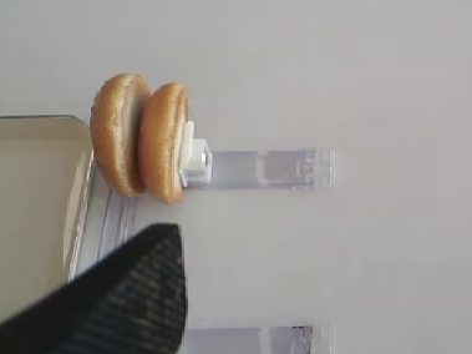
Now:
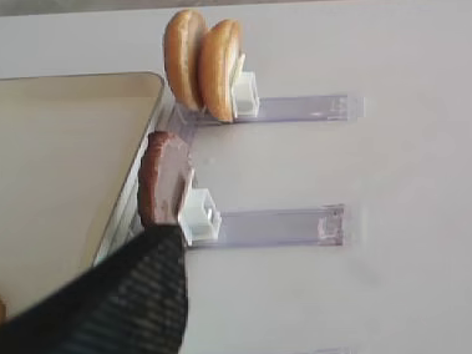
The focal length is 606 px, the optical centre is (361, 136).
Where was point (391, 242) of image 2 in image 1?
out of view
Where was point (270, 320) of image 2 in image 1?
out of view
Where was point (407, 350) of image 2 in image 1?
out of view
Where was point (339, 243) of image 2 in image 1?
out of view
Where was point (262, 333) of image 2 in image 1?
out of view
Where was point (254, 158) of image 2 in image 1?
[211, 244]
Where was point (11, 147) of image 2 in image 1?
out of view
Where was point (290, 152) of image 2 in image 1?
[251, 236]
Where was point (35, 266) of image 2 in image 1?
out of view
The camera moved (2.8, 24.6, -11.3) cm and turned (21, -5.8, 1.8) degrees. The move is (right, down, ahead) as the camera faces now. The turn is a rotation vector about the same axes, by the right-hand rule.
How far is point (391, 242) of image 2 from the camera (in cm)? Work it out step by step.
Match in image 1: out of view, so can't triangulate
Estimated depth: about 47.8 cm
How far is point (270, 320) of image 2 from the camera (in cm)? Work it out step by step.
Match in image 1: out of view, so can't triangulate
Estimated depth: about 43.5 cm
